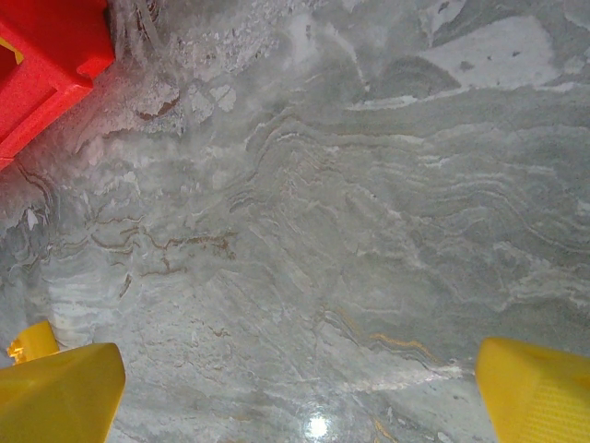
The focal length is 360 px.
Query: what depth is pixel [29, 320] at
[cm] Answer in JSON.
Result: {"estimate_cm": 35}
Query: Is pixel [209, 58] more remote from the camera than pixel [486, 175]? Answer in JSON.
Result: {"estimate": true}
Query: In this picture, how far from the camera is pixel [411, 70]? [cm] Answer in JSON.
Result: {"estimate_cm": 12}
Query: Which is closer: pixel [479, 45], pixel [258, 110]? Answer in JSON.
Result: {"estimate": "pixel [479, 45]"}
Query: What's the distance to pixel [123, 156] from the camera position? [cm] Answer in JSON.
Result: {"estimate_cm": 22}
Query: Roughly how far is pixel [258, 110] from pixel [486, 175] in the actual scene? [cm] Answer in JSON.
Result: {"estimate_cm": 9}
